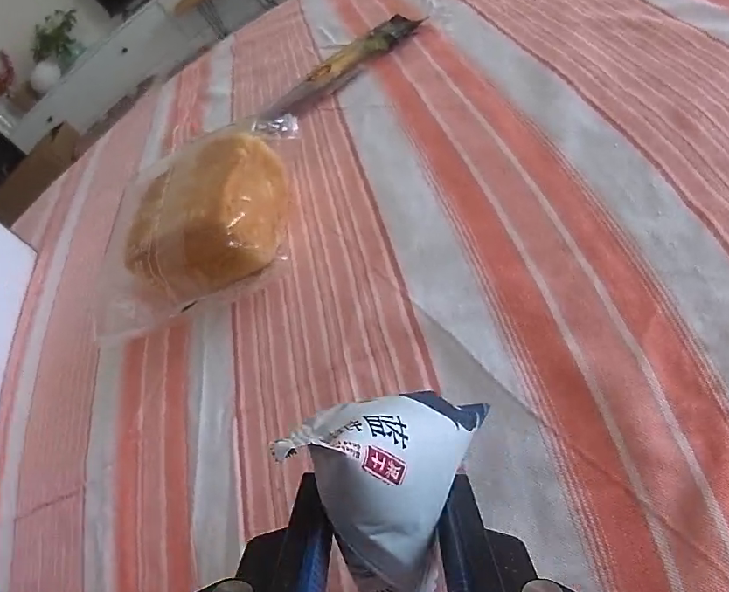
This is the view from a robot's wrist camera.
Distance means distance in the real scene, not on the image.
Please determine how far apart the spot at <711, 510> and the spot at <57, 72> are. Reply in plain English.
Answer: Straight-line distance, the spot at <711, 510> to the spot at <57, 72>: 326.4 centimeters.
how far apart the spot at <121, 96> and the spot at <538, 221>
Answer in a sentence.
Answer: The spot at <121, 96> and the spot at <538, 221> are 297.2 centimeters apart.
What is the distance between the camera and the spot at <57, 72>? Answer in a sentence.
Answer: The depth of the spot at <57, 72> is 247.8 centimeters.
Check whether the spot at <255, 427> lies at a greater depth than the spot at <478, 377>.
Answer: yes
